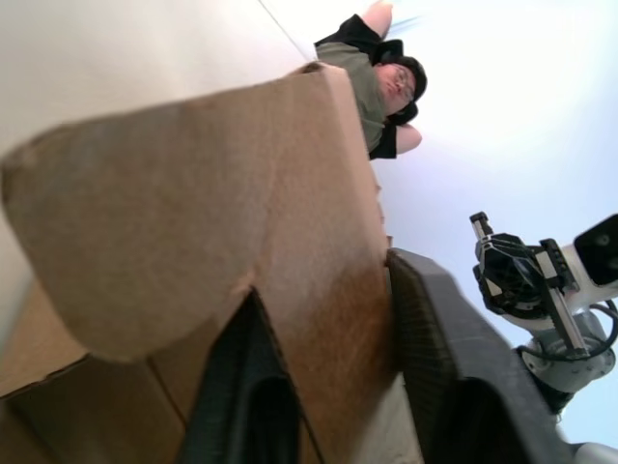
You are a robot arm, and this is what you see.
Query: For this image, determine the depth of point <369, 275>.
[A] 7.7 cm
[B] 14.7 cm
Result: A
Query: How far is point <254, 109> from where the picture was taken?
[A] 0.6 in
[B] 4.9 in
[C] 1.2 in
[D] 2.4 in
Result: D
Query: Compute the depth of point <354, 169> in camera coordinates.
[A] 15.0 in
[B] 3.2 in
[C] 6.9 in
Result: B
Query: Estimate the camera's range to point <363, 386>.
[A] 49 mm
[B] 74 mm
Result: B
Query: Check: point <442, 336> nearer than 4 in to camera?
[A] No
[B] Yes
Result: B
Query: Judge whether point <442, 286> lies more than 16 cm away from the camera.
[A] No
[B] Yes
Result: A
